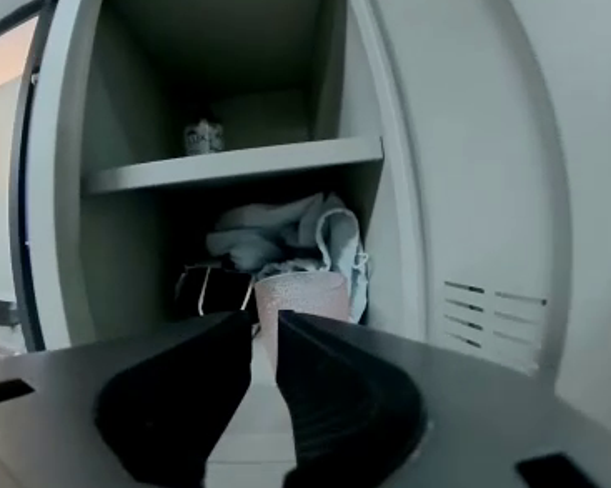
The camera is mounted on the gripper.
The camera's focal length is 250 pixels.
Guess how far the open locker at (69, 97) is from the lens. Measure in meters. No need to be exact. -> About 0.12 m.
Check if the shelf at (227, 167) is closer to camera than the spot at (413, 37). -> Nope
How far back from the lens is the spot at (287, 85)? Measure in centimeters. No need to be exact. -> Roughly 49 cm.
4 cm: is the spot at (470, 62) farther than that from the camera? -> Yep
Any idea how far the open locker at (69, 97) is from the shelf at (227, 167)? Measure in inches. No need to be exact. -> I'd say 6 in.
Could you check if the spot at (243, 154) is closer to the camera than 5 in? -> Nope
